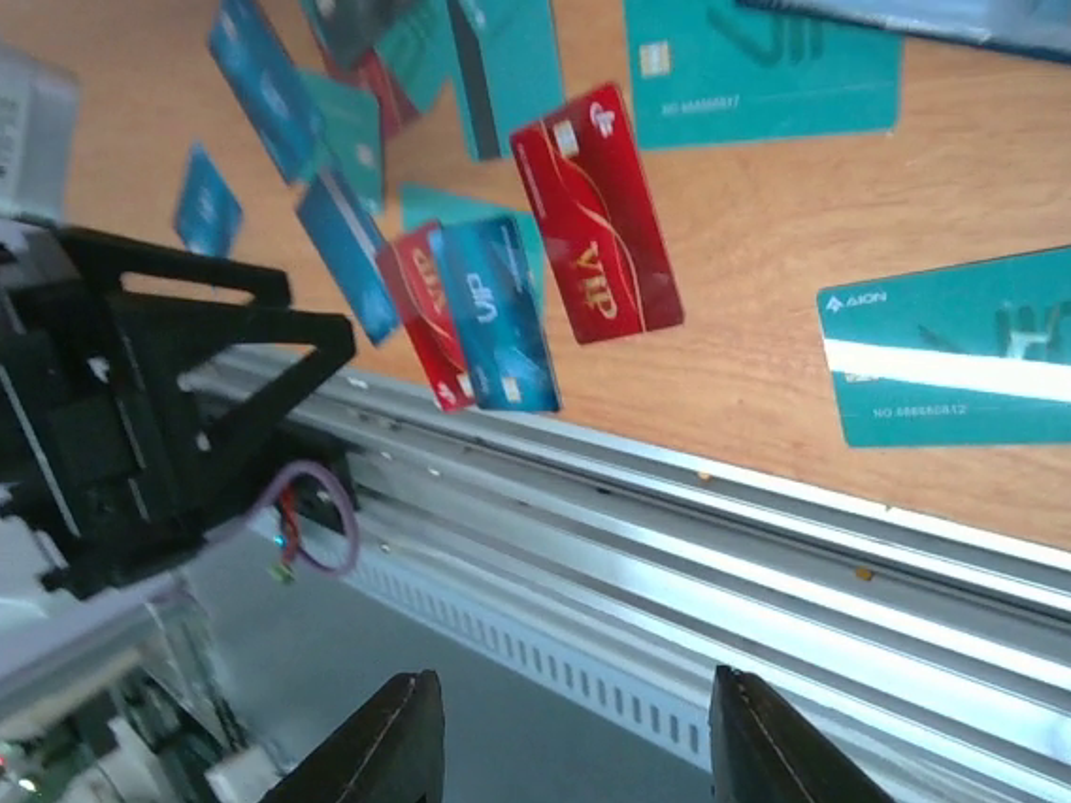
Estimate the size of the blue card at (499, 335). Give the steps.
Real size ≈ 8.5 cm
Edges: (471, 224), (518, 410)
Apparent size = sqrt((518 - 471)^2 + (410 - 224)^2) = 192 px
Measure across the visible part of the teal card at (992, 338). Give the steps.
Real size ≈ 5.3 cm
Edges: (987, 261), (999, 443)
Apparent size = sqrt((999 - 987)^2 + (443 - 261)^2) = 182 px
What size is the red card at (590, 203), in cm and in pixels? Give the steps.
Real size ≈ 8.4 cm
Edges: (562, 109), (629, 334)
Apparent size = sqrt((629 - 562)^2 + (334 - 109)^2) = 235 px
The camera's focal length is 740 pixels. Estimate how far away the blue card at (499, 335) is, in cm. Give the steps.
Distance from the camera = focal length * real size / apparent size = 740 * 8.5 / 192 = 32.8 cm
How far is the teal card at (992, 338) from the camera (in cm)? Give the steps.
Distance from the camera = focal length * real size / apparent size = 740 * 5.3 / 182 = 21.5 cm
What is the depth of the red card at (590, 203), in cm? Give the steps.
Distance from the camera = focal length * real size / apparent size = 740 * 8.4 / 235 = 26.5 cm
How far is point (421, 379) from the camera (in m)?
0.38
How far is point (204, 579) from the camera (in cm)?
75.6
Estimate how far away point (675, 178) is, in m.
0.25
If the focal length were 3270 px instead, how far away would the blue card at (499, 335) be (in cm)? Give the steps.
Distance from the camera = focal length * real size / apparent size = 3270 * 8.5 / 192 = 144.8 cm
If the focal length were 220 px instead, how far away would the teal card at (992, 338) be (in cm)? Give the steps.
Distance from the camera = focal length * real size / apparent size = 220 * 5.3 / 182 = 6.4 cm
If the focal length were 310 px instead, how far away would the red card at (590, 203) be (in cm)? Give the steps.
Distance from the camera = focal length * real size / apparent size = 310 * 8.4 / 235 = 11.1 cm
